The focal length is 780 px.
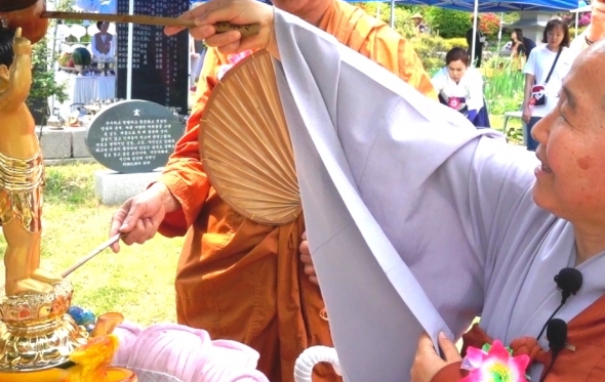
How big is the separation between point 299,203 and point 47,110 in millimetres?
7821

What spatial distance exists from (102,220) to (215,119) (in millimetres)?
5100

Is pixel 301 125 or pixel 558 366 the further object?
pixel 301 125

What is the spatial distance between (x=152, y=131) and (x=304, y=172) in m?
5.96

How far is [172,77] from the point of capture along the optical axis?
12.3 metres

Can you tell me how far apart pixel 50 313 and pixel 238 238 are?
0.74 metres

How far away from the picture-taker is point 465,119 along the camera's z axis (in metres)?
1.65

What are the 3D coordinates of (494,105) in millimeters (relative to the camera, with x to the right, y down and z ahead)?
(3208, -1419, 12831)

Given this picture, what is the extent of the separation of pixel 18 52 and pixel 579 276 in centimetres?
98

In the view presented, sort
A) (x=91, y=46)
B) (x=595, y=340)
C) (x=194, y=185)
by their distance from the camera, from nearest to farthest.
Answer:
(x=595, y=340) < (x=194, y=185) < (x=91, y=46)

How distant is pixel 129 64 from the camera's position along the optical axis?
1097cm

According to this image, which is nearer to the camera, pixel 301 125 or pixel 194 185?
pixel 301 125

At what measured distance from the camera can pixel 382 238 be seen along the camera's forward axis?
150 centimetres

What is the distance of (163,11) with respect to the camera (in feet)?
38.0

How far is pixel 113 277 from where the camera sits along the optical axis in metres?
5.37

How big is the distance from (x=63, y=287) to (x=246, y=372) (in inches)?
14.2

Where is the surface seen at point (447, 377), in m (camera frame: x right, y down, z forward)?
(0.24, 0.31, 1.32)

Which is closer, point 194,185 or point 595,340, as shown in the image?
point 595,340

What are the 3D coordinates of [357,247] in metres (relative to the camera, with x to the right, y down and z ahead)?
(0.11, 0.11, 1.52)

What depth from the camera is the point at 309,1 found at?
2027 mm

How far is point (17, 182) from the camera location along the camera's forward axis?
4.28 feet

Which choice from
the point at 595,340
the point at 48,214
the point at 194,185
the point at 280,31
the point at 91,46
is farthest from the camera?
the point at 91,46

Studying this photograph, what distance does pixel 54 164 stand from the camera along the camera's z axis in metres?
9.00
